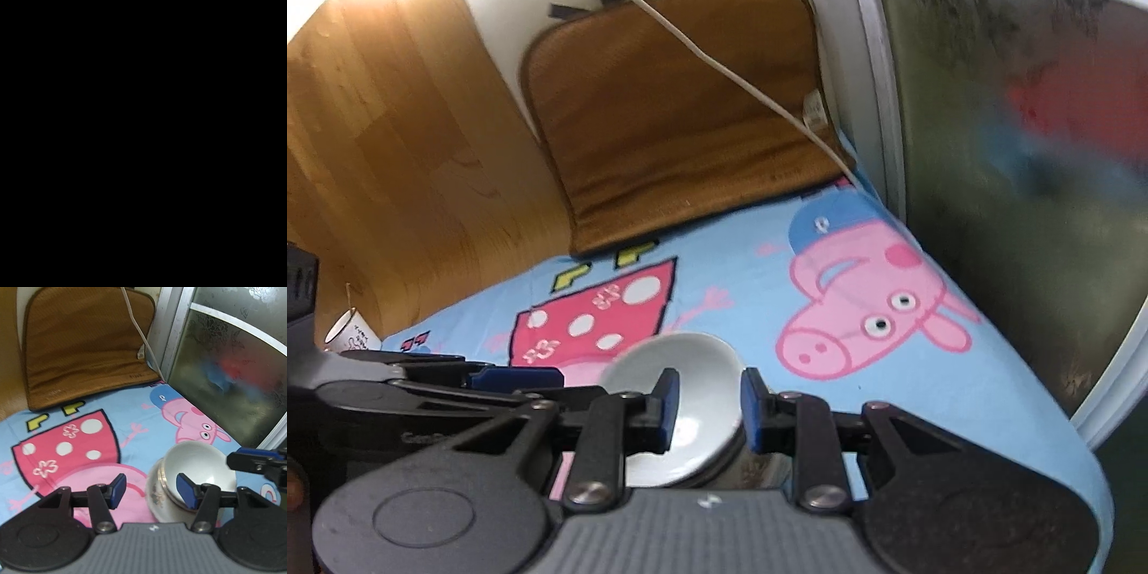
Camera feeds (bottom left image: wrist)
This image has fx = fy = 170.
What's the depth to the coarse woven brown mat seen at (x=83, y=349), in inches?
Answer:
~14.6in.
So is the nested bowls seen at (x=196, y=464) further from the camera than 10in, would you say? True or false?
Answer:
False.
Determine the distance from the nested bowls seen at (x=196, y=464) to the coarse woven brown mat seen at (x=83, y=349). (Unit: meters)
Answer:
~0.381m.
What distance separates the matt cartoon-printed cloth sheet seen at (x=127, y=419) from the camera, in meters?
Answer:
~0.325m.
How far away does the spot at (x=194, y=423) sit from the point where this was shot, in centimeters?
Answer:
~35.1cm.
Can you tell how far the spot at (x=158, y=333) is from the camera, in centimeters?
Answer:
~48.2cm.
